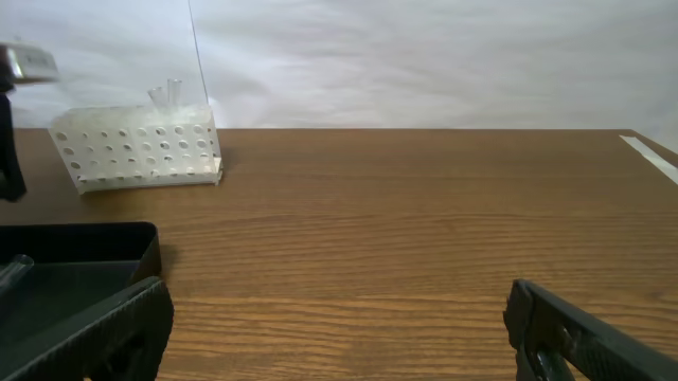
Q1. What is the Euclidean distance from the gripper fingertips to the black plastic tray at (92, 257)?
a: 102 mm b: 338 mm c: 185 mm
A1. b

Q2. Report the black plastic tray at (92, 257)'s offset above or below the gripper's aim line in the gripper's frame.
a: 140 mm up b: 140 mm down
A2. b

